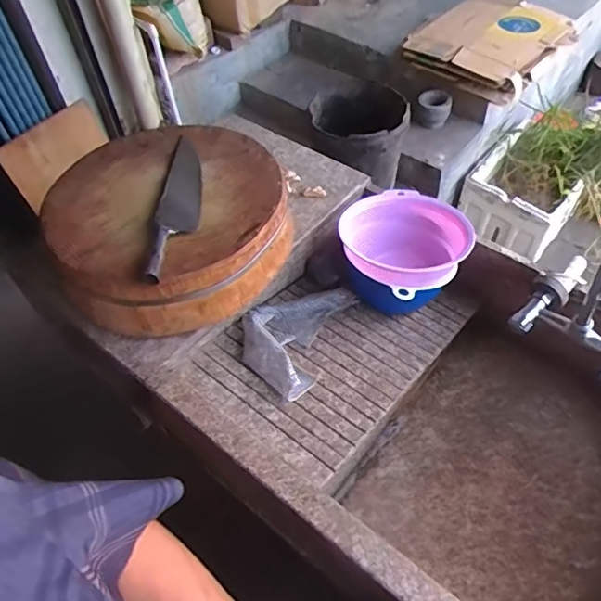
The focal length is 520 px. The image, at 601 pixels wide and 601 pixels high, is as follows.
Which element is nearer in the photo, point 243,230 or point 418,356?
point 243,230

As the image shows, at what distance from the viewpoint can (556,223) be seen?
1.77 meters

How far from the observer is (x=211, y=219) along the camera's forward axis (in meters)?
0.81

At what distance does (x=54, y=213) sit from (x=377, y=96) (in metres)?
1.13

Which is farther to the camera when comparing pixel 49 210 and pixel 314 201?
pixel 314 201

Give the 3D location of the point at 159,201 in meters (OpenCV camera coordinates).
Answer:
(-0.225, -0.157, 0.825)

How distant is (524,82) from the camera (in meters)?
1.69

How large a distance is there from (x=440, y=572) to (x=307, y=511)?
11.51 inches

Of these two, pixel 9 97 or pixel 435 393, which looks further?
pixel 9 97

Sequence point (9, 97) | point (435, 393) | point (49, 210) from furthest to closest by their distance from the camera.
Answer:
point (9, 97) → point (435, 393) → point (49, 210)

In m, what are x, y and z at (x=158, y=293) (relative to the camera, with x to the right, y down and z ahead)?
(-0.203, -0.010, 0.742)

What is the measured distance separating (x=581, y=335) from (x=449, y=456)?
0.30 meters

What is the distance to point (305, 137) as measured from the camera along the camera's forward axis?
5.266ft

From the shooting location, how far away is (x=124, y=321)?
79.5cm

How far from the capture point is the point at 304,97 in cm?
207.3

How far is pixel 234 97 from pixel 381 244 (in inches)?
59.19

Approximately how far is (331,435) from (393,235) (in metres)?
0.44

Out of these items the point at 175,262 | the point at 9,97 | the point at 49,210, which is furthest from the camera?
the point at 9,97

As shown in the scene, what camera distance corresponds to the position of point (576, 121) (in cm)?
195.2

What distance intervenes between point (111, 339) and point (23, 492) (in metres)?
0.60

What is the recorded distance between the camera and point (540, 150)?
6.180 feet

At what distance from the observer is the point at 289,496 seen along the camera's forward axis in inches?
25.83

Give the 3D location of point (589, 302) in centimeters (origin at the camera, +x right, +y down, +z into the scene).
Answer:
(40.9, 0.3, 73.5)
